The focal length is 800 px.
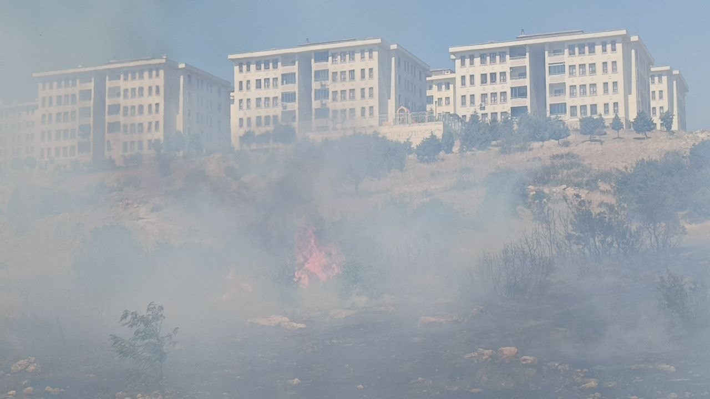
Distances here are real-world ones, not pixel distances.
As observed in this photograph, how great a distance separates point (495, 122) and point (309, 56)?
2013 centimetres

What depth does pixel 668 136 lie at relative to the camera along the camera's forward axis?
156ft

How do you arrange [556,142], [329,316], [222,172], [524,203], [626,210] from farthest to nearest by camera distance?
[556,142] > [222,172] > [524,203] > [626,210] > [329,316]

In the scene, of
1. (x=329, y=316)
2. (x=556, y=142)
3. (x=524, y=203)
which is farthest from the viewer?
(x=556, y=142)

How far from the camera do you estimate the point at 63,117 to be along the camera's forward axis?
138ft

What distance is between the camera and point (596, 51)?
62.8 metres

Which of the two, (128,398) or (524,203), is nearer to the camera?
(128,398)

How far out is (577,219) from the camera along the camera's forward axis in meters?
25.2

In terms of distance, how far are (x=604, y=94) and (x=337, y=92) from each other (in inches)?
831

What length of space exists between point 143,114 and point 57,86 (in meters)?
33.5

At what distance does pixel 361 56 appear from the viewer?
64250 mm

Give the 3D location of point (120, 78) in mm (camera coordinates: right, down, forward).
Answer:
(-15794, -8112, 53469)

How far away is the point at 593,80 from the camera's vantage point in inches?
2461

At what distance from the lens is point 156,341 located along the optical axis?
16672 millimetres

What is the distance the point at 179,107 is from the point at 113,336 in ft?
169

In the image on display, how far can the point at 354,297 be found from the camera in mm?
22750

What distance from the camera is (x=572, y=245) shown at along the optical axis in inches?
1005

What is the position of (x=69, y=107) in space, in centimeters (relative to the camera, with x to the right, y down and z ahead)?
(-1544, -497, 4303)

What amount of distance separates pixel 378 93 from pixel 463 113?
26.4 ft

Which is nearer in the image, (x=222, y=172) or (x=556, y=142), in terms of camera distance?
(x=222, y=172)

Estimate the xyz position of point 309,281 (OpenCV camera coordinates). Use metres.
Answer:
(-1.38, 2.51, 24.20)

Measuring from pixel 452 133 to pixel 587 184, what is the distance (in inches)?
647

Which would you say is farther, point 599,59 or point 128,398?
point 599,59
